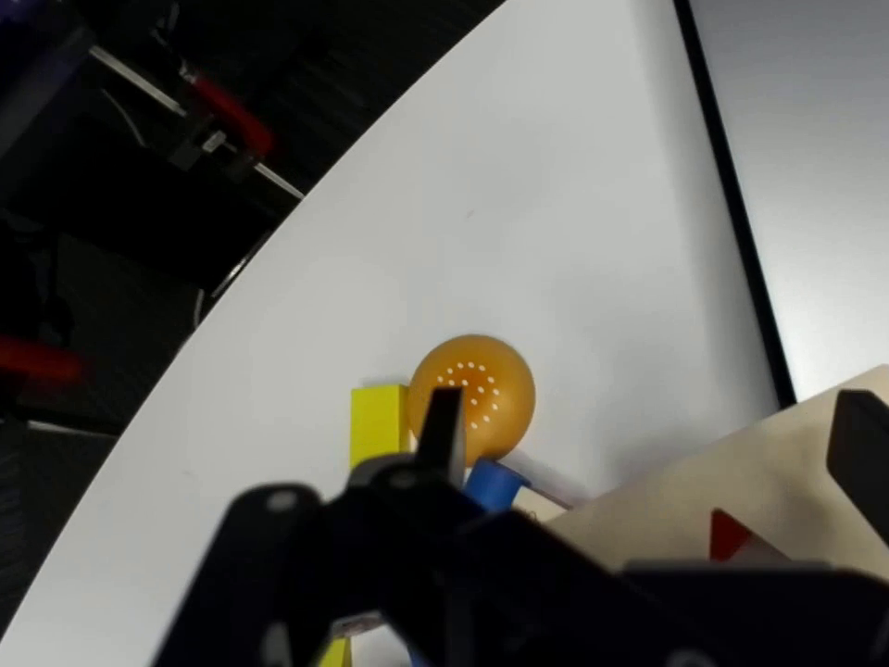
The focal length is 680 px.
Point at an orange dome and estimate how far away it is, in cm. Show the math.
Pixel: (476, 364)
Edge pixels: (421, 363), (526, 429)
Size in the image = √((526 − 421)² + (429 − 363)²) = 124 px
Physical size ≈ 6.7 cm
Distance = focal length × physical size / size in the image = 680 × 6.7 / 124 = 36.7 cm
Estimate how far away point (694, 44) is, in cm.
34.6
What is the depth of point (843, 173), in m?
0.303
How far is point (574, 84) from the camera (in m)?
0.387
